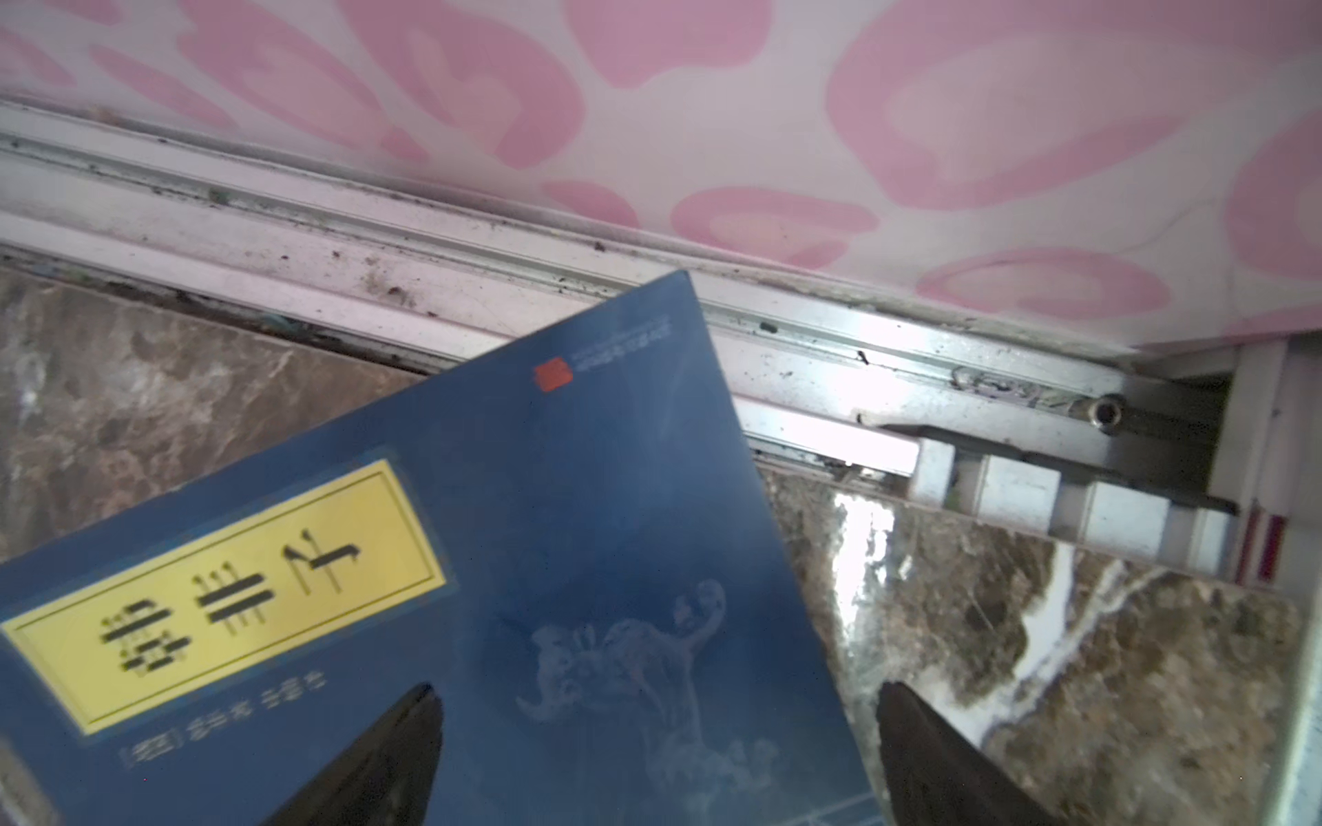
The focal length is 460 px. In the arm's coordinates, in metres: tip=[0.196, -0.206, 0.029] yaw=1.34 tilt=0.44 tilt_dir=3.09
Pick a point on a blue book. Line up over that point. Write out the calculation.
Blue book: pixel (511, 540)
Going straight down, the gripper lands at: (655, 647)
Gap right in the picture ≈ -0.032 m
Gap up in the picture ≈ 0.023 m
Picture right, in the arm's axes = (cos(yaw), sin(yaw)) = (cos(1.34), sin(1.34)) = (0.229, 0.973)
Picture up, in the arm's axes = (-sin(yaw), cos(yaw)) = (-0.973, 0.229)
Move = gap right * picture right + gap up * picture up = -0.032 * (0.229, 0.973) + 0.023 * (-0.973, 0.229) = (-0.030, -0.026) m
Target = tip + move = (0.196, -0.206) + (-0.030, -0.026) = (0.166, -0.232) m
Length of the move = sqrt((-0.030)^2 + (-0.026)^2) = 0.040 m
Already lined up (within 0.02 m)? 0.040 >= 0.02, so no
